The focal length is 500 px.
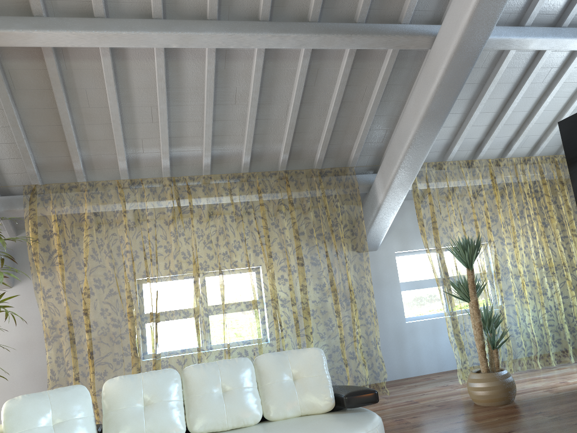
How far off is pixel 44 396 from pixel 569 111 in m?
6.09

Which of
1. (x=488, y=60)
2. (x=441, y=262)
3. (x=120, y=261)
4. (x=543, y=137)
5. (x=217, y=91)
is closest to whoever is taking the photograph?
(x=217, y=91)

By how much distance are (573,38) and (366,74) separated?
1977 millimetres

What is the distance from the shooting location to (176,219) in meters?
11.4

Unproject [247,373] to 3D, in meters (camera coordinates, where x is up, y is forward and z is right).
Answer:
(-1.03, 3.28, -0.27)

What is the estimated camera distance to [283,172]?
11409 mm

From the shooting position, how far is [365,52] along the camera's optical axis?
15.4 ft

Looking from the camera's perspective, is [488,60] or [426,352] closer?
[488,60]

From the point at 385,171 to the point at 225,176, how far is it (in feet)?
20.9

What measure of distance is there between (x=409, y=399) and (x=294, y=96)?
3.27 metres

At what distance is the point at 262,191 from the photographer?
11.2 meters

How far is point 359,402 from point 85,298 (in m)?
14.0

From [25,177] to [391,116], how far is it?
3.86 metres

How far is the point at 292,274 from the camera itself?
421 inches

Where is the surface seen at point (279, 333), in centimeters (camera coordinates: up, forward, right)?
(-244, 1041, -18)

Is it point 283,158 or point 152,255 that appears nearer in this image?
point 283,158

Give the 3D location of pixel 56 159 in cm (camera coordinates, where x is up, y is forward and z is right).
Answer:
(56, 492, -229)

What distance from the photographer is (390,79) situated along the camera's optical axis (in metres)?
5.02

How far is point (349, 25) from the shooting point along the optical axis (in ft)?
14.0

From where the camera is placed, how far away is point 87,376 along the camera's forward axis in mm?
10428

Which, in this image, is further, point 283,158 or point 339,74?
point 283,158

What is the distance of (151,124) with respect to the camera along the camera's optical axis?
4.82m

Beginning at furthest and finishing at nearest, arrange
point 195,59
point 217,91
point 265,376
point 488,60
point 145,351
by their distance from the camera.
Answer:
point 145,351 > point 488,60 > point 217,91 > point 195,59 > point 265,376
